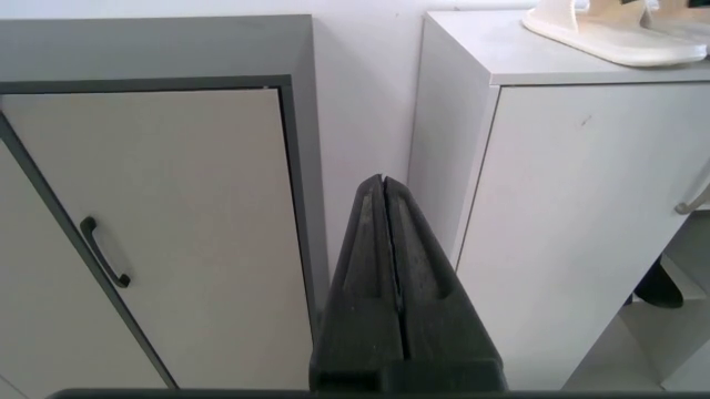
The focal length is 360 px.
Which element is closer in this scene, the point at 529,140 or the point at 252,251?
the point at 529,140

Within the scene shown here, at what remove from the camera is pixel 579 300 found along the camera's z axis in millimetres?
492

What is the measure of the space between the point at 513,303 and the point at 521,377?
230mm

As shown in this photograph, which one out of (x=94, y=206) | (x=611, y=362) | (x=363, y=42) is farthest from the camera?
(x=611, y=362)

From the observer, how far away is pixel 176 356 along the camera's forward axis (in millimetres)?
569

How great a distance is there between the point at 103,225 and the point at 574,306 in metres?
0.59

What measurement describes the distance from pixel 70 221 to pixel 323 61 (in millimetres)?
389

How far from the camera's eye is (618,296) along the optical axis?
1.603 feet

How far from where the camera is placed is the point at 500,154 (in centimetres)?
34.4

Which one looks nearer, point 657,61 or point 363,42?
point 657,61

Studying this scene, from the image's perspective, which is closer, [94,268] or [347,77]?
[94,268]

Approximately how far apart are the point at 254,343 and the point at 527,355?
42.4cm

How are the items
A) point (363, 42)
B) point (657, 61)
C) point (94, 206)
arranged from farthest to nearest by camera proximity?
point (363, 42)
point (94, 206)
point (657, 61)

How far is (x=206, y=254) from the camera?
1.396 feet

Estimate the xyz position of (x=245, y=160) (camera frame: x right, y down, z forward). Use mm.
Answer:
(-98, -39, 345)

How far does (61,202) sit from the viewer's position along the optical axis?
0.38 meters

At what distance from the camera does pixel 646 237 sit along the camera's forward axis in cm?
41.8

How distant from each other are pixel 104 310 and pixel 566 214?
1.911 feet

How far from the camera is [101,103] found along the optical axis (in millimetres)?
314

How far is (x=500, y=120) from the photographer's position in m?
0.32

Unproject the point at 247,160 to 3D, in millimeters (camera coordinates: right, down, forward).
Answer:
(-96, -39, 345)

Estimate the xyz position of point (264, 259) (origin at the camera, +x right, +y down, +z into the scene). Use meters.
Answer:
(-0.100, 0.067, 0.430)

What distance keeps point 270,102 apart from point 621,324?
91.3 cm
